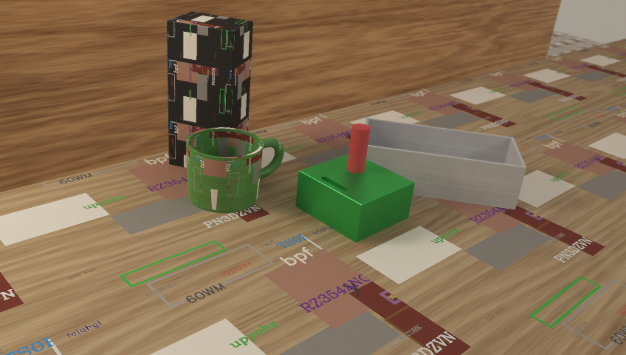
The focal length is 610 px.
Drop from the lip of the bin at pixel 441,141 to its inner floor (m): 0.05
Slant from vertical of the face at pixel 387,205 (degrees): 0
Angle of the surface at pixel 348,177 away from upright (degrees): 90
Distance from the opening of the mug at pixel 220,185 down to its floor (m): 0.05
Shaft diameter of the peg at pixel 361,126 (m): 0.02
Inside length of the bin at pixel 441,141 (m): 0.16
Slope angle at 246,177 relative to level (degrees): 88
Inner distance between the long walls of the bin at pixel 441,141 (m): 0.08
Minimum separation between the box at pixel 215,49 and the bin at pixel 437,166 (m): 0.13
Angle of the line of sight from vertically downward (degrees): 64
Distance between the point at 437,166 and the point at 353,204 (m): 0.13
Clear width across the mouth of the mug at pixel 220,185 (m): 0.07
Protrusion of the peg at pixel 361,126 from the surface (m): 0.05
